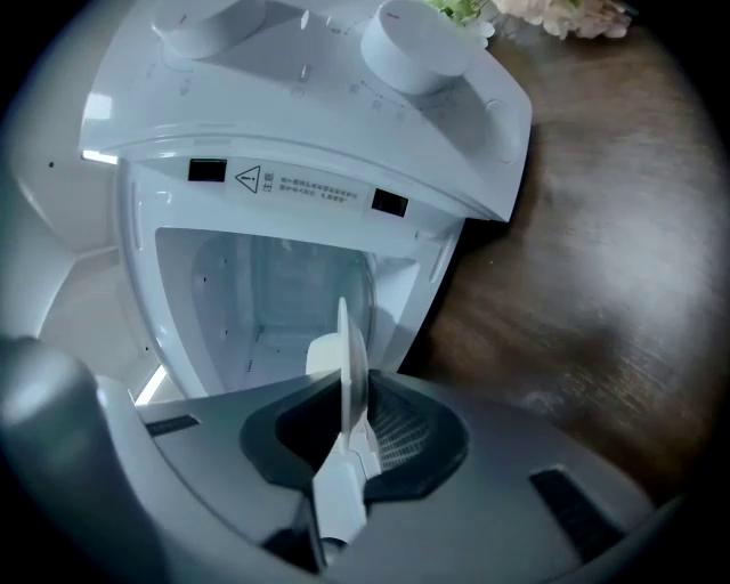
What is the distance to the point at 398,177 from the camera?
7.1cm

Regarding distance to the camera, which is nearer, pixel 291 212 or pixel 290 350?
pixel 291 212

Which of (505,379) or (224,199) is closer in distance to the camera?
(224,199)

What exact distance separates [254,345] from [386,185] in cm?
40.4

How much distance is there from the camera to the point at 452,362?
137mm

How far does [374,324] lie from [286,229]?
132 mm

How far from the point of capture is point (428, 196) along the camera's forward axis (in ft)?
0.288

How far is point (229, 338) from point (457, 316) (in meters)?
0.337

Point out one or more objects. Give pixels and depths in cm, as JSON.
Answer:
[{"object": "plate", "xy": [346, 349], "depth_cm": 10.0}]

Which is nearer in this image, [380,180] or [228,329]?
[380,180]

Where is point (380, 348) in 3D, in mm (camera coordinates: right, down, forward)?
(17, 60, 168)

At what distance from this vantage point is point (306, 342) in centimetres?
40.5

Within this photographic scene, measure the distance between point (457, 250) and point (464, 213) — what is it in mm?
47

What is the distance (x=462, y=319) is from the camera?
134 millimetres

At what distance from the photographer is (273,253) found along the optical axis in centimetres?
34.0

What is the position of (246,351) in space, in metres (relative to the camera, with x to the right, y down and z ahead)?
(-0.240, 0.130, 0.304)

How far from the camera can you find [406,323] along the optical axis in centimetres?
14.8

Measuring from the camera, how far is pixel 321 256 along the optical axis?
1.231ft
